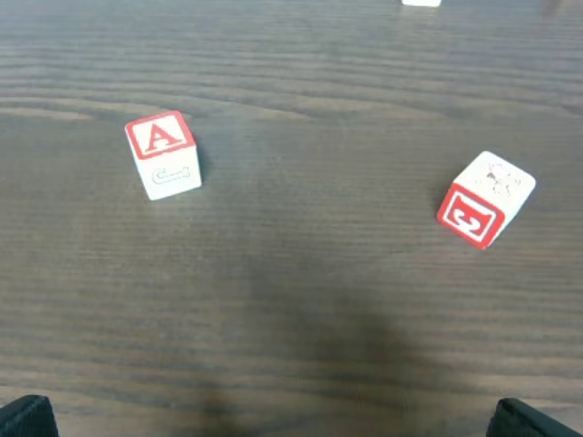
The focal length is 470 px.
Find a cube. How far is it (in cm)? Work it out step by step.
Pixel: (490, 189)
Edge pixels: (458, 235), (510, 163)
Size in the image = √((510 - 458)² + (235 - 163)²) = 89 px
Physical size ≈ 4.2 cm
Depth = focal length × physical size / size in the image = 470 × 4.2 / 89 = 22.2 cm
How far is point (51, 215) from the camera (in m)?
0.247
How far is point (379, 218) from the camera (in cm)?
24.9
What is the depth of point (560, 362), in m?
0.206
